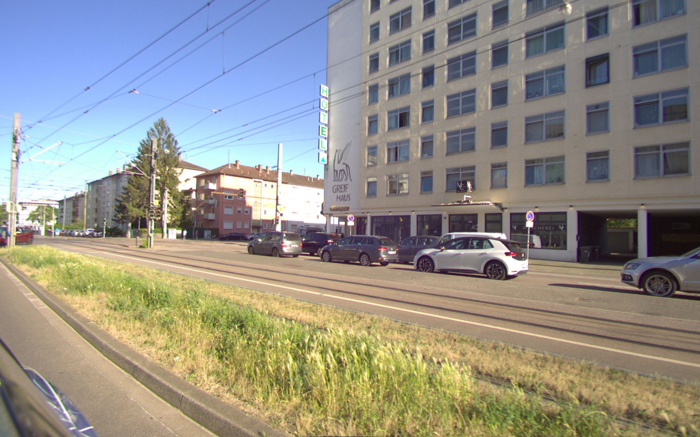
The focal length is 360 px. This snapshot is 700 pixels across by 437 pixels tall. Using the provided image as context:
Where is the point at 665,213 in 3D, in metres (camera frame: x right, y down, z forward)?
(22.94, -0.27, 26.01)

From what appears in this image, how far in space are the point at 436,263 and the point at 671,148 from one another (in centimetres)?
1582

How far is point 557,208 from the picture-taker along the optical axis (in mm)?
23167

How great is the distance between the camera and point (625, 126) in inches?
808

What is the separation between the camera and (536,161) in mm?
23895

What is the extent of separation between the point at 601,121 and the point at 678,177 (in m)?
4.96

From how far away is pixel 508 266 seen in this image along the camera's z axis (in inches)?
503

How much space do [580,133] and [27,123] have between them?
3260 centimetres

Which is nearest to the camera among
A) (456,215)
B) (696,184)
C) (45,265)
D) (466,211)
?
(45,265)

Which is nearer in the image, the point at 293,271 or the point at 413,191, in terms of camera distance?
the point at 293,271

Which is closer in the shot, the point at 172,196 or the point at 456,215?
the point at 456,215

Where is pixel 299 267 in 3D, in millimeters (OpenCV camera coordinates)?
(-1693, 1840, 13581)

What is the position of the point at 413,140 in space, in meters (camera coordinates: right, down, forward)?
(5.71, -6.20, 30.13)

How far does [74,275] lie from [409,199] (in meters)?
25.0

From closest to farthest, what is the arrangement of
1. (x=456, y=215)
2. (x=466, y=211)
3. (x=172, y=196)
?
(x=466, y=211) → (x=456, y=215) → (x=172, y=196)

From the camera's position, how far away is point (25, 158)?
2267cm

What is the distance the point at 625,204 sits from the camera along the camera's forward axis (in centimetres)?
2079

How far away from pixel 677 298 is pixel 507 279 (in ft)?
12.3

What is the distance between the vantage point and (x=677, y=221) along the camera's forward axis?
25.6 m

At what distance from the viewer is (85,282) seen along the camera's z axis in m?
7.52

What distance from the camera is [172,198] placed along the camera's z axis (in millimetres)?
62476

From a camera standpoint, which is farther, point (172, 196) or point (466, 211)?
point (172, 196)

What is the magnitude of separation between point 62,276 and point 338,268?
26.6 feet
